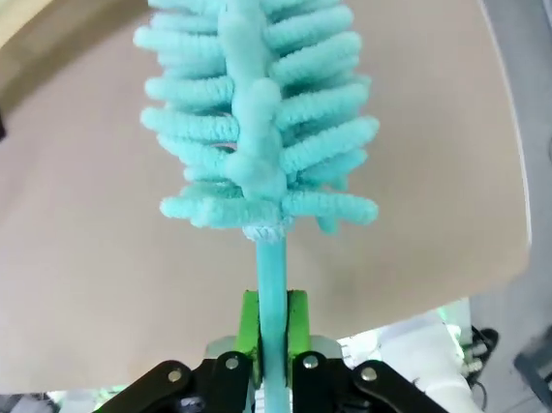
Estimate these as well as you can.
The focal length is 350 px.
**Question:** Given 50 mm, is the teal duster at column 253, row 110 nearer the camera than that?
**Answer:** No.

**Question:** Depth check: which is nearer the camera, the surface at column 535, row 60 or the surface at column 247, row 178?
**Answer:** The surface at column 247, row 178, it seems.

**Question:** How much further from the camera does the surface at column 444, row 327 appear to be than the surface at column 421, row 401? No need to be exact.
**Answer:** The surface at column 444, row 327 is farther by 466 mm.

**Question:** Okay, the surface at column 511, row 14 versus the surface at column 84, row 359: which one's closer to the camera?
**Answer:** The surface at column 84, row 359 is nearer the lens.

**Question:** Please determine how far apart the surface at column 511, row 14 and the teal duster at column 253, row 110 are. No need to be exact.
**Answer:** Estimated: 1501 mm.

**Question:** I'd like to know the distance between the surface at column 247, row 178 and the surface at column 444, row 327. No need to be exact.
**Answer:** It's about 586 mm.

